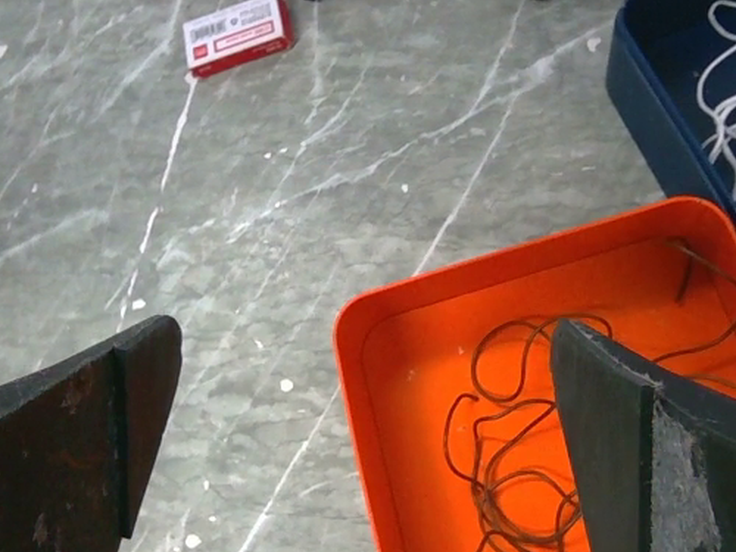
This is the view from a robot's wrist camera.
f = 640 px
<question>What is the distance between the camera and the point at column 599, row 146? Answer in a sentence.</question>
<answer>I'd estimate 35cm.</answer>
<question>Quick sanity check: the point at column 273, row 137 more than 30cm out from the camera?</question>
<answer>yep</answer>
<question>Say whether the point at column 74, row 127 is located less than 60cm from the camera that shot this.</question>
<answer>yep</answer>
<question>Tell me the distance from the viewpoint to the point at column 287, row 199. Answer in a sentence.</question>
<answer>The point at column 287, row 199 sits about 39cm away.</answer>
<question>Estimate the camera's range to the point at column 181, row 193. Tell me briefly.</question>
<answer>About 41cm.</answer>
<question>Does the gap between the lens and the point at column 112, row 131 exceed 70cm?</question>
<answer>nope</answer>
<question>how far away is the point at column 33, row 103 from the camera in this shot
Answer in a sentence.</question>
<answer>It's about 47cm away.</answer>
